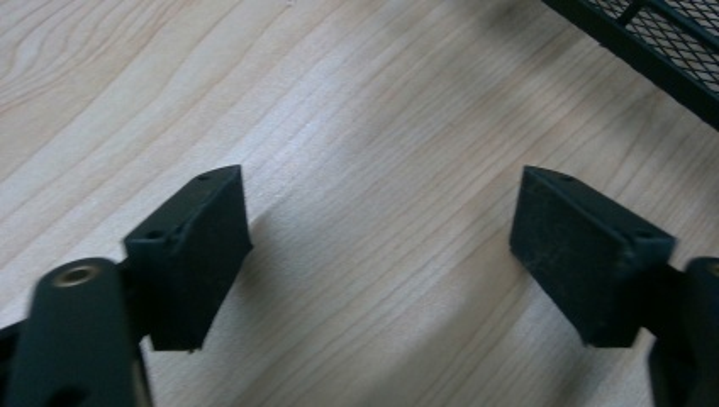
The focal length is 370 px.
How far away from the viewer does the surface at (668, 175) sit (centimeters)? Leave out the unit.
11.1
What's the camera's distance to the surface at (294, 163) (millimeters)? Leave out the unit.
111
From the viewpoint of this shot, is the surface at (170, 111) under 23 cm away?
Yes.
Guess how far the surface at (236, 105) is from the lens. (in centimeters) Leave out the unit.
11.8
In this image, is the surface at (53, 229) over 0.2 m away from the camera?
No.
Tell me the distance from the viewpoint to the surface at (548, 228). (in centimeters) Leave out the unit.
8.0
